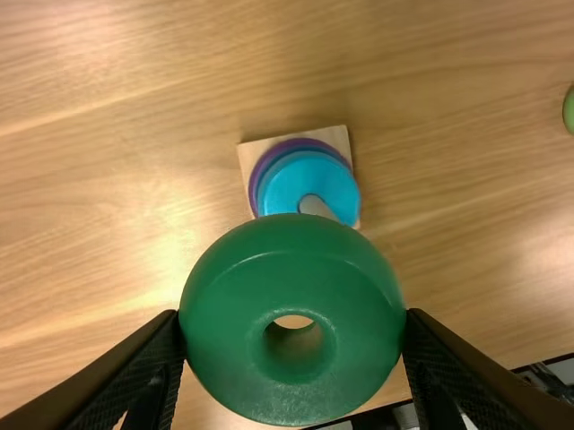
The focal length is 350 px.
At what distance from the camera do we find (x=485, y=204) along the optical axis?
0.306 metres

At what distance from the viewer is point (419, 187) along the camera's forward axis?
297 mm

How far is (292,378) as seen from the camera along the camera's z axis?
0.087 m

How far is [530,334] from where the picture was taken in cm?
34.5

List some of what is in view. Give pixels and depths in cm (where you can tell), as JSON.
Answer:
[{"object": "dark blue ring", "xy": [279, 156]}, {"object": "peg", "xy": [316, 205], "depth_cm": 19.0}, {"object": "dark green ring", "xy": [292, 251]}]

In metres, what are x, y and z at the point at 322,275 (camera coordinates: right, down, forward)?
(0.007, 0.014, 0.080)

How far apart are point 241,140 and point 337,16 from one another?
4.58 inches

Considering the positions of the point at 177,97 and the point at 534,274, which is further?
the point at 534,274

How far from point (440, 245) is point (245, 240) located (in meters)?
0.272

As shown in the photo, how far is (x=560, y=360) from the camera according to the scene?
0.364 meters

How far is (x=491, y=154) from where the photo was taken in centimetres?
29.5

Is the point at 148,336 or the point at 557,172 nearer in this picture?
the point at 148,336

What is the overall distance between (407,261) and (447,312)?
6.9 cm

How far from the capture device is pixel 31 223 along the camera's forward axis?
279 millimetres

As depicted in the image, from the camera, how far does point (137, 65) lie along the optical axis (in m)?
0.256

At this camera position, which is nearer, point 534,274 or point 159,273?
point 159,273

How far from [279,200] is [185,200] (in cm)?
10.8

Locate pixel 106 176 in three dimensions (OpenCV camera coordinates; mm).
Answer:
(-145, -29, 275)
